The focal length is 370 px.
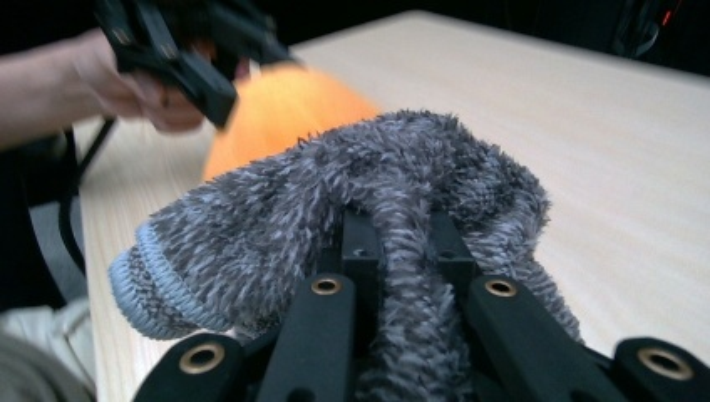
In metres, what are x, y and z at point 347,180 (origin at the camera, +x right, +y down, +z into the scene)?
(-0.002, -0.005, 0.090)

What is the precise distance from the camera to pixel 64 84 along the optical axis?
0.279 meters

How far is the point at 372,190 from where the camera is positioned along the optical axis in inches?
3.48

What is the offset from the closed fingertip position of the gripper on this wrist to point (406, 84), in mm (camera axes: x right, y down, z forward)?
(57, -155, 351)

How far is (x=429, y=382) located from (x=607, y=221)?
0.253 m

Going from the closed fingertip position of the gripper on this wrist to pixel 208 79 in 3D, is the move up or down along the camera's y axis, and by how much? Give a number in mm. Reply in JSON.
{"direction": "up", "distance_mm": 65}

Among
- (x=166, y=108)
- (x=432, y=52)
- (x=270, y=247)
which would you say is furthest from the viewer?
(x=432, y=52)

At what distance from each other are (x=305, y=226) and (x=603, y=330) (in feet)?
0.635

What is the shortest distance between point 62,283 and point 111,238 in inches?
46.70

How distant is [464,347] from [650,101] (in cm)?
43.6

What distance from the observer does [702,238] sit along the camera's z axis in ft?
0.770

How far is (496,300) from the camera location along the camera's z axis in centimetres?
6.5

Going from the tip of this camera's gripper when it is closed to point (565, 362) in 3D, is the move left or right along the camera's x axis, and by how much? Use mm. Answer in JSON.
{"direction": "right", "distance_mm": 21}

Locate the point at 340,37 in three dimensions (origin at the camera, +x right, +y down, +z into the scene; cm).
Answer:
(-2.4, -28.8, 64.2)

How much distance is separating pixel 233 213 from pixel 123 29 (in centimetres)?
16.8

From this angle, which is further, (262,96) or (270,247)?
(262,96)

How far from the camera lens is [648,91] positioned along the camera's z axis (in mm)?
390

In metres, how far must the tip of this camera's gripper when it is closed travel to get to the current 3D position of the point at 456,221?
0.023

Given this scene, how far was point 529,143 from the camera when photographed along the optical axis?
0.337 meters

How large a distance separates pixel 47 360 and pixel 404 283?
364 mm

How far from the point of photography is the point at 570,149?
0.323 meters

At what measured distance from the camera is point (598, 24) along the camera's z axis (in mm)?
1415

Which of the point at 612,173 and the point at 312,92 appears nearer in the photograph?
the point at 312,92

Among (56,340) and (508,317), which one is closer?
(508,317)

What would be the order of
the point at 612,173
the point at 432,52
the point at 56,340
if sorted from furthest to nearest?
1. the point at 432,52
2. the point at 56,340
3. the point at 612,173

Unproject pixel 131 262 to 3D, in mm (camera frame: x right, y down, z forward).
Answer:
(-51, 14, 82)

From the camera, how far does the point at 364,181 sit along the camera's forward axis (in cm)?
9.0
